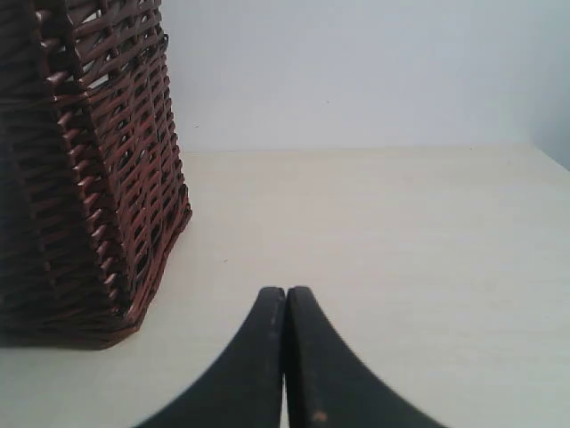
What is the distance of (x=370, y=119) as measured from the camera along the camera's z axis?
0.704 metres

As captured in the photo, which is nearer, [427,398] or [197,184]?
[427,398]

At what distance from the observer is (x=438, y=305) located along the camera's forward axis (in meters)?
0.386

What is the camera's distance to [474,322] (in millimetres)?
368

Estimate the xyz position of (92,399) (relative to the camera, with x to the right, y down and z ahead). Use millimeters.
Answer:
(-133, 140, 308)

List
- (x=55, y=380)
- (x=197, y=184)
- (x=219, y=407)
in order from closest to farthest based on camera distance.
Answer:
(x=219, y=407)
(x=55, y=380)
(x=197, y=184)

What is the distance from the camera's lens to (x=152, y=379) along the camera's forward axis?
1.057ft

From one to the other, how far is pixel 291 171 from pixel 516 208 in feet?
0.939

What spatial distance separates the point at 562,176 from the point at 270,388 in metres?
0.657

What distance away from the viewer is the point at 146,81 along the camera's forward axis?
0.370m

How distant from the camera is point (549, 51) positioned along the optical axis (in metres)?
0.648

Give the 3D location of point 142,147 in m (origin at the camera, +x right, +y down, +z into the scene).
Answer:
(-0.116, -0.041, 0.363)

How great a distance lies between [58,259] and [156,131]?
0.141 m

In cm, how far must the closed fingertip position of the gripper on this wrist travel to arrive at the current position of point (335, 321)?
26.2

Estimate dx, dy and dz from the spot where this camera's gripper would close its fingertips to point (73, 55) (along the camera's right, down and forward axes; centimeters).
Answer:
(-12.4, -11.6, 13.8)

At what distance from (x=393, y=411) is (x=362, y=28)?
0.644 meters

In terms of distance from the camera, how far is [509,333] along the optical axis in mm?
357

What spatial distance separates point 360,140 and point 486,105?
19.9 cm

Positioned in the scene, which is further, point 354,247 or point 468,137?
point 468,137

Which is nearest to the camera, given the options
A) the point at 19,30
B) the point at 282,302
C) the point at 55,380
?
the point at 282,302

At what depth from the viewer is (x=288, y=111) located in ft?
2.298

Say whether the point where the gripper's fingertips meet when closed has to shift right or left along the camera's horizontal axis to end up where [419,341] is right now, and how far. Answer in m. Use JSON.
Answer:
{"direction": "right", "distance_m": 0.106}

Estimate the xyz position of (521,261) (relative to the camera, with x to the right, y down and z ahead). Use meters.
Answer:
(0.236, 0.063, 0.440)

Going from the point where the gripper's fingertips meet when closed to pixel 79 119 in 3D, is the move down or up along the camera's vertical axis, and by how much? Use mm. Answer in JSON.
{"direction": "up", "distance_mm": 82}

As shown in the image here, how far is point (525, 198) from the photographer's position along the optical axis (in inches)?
21.70

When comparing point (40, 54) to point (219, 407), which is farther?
point (40, 54)

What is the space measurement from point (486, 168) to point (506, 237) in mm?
181
